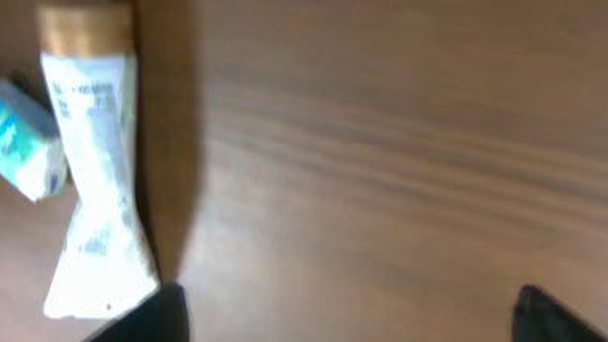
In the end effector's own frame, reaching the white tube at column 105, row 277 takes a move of 157 mm left, 158 mm down and 187 mm forward.
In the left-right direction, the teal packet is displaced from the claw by 225 mm left.
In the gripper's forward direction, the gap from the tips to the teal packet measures 236 mm.
